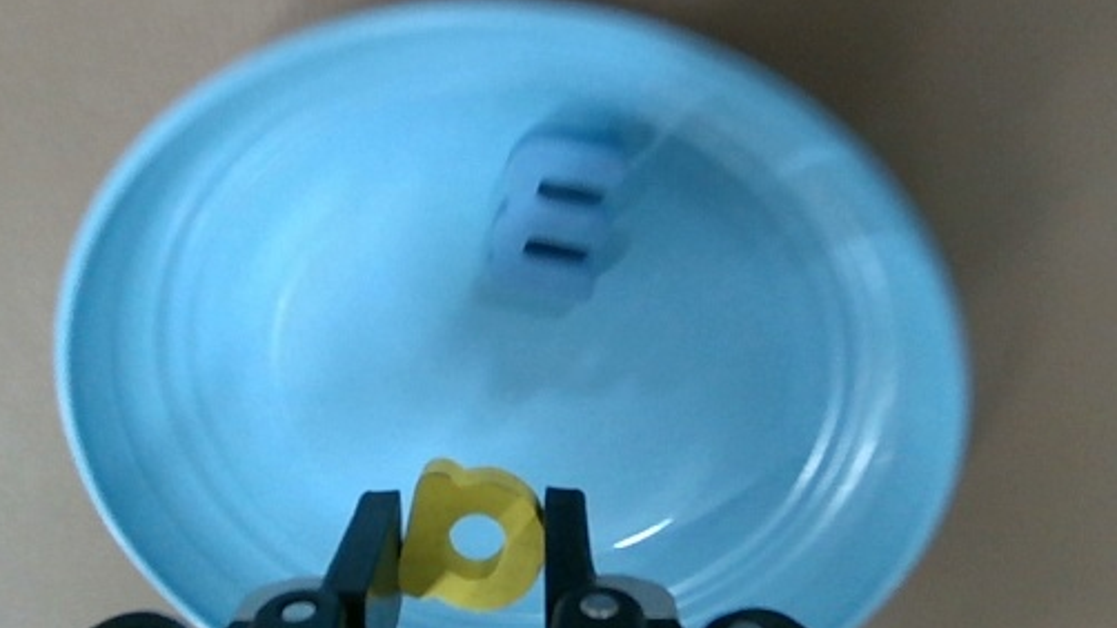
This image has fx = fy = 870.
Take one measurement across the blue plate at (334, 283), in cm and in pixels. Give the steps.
Actual size ≈ 18.2 cm
Edges: (61, 309), (955, 322)
Size in the image = sqrt((955 - 61)^2 + (322 - 309)^2) = 894 px
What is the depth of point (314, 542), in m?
0.23
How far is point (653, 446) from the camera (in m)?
0.22
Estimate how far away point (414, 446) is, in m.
0.22
